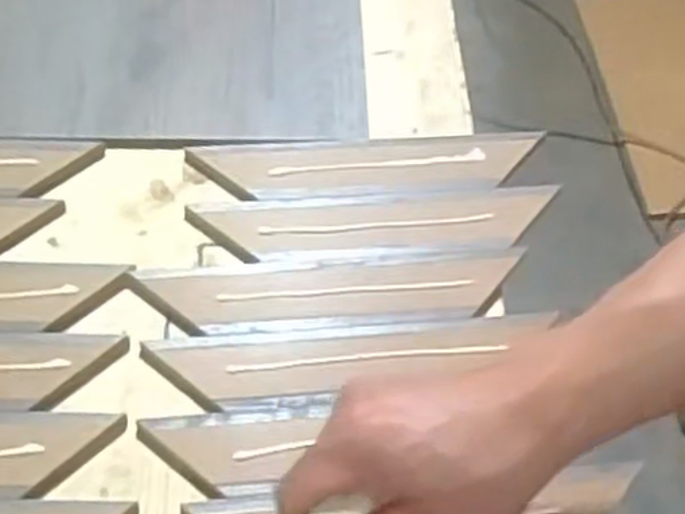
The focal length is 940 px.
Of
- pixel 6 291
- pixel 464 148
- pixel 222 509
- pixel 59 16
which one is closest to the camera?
pixel 222 509

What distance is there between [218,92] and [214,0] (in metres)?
0.104

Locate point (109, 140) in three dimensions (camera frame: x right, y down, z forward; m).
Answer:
(-0.147, -0.074, 0.594)

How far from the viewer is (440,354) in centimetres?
50.8

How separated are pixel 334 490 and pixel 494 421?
0.229ft

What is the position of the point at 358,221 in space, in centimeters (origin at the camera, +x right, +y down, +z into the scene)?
(1.0, -2.2, 56.0)

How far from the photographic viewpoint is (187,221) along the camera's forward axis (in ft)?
1.836

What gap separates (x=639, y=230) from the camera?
5.211 ft

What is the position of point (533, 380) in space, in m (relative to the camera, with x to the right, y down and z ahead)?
(0.078, 0.050, 0.384)

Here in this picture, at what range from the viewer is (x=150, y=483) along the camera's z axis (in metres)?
0.465

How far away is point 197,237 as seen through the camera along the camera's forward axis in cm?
55.3

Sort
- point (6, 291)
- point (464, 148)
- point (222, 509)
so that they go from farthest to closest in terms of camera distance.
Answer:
point (464, 148)
point (6, 291)
point (222, 509)

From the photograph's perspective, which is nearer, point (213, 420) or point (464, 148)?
point (213, 420)

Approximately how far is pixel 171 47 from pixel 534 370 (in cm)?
36.5

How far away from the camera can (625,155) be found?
176.1cm

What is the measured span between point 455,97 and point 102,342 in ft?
0.936

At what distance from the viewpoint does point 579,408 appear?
371mm

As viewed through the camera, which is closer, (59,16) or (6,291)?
(6,291)

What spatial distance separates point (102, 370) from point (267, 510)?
4.59 inches

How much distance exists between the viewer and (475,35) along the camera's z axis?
193.6 centimetres

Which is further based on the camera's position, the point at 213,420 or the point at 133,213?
the point at 133,213

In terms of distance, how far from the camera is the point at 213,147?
589mm

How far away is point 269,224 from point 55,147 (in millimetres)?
147
